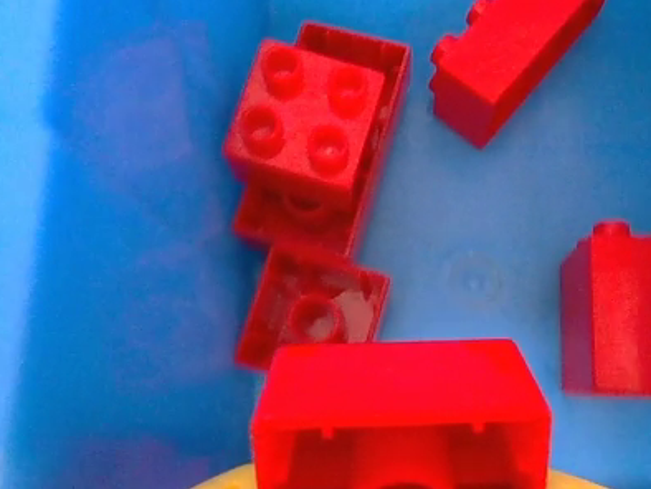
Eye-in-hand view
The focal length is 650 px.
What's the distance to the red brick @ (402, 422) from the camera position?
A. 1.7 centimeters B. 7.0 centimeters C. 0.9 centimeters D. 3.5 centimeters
B
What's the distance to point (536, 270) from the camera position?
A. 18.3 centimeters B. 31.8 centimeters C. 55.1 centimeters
A
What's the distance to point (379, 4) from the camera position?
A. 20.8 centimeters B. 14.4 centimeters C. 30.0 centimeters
A
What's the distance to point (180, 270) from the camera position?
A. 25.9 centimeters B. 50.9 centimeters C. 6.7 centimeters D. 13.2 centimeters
D
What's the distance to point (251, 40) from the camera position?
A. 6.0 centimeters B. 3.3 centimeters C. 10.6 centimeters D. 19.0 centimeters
D
